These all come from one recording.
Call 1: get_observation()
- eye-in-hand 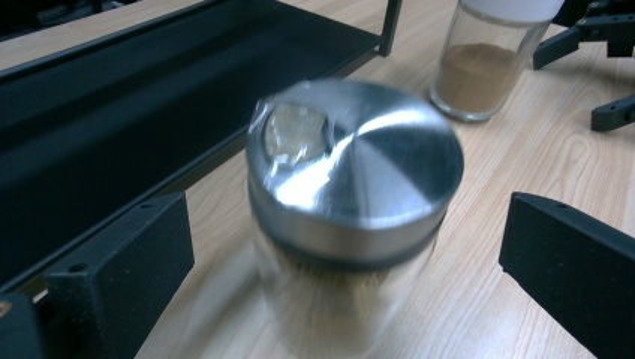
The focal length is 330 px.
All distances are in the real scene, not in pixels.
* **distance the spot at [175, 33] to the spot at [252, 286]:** 25.3 cm
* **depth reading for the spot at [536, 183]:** 20.8 cm
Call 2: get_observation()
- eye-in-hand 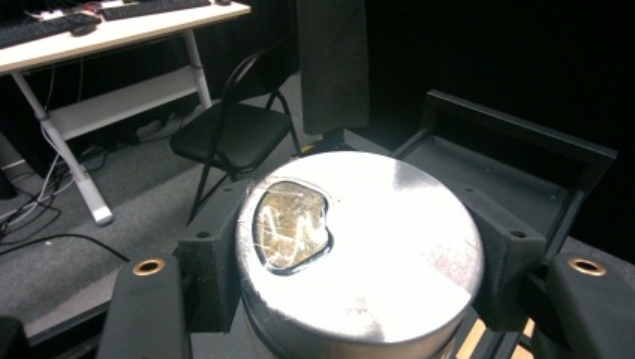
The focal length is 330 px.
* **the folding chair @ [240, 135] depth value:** 116.9 cm
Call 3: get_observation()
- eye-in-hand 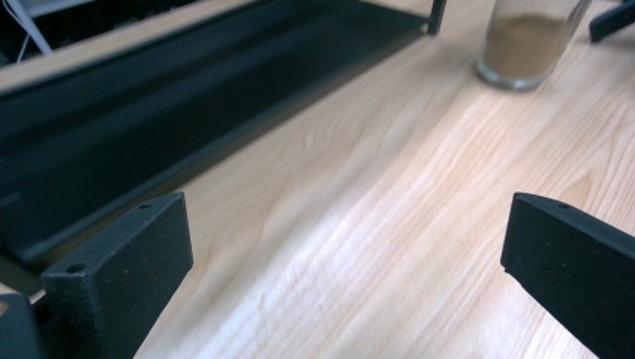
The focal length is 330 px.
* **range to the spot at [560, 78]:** 30.0 cm
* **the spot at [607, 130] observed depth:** 24.8 cm
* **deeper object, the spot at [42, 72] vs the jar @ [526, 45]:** the spot at [42, 72]
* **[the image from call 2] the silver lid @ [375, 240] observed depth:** 7.7 cm
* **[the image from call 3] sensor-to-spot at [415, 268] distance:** 18.0 cm
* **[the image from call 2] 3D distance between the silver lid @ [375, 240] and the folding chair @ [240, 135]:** 114.3 cm
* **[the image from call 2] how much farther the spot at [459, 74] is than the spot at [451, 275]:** 108.2 cm
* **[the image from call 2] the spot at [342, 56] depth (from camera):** 135.1 cm
